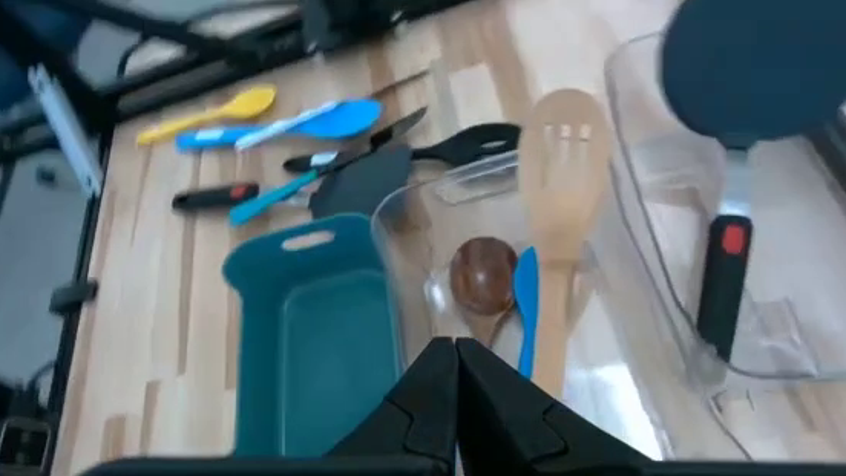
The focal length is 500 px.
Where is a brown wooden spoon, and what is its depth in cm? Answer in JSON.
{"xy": [485, 260], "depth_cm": 40.2}
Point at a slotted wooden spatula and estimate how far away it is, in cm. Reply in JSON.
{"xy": [566, 135], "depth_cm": 33.3}
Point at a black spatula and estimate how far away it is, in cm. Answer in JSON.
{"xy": [767, 58], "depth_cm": 33.3}
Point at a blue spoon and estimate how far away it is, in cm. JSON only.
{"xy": [348, 120], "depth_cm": 52.7}
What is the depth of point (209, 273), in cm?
51.3
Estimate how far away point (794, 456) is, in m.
0.32
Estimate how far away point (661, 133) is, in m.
0.44
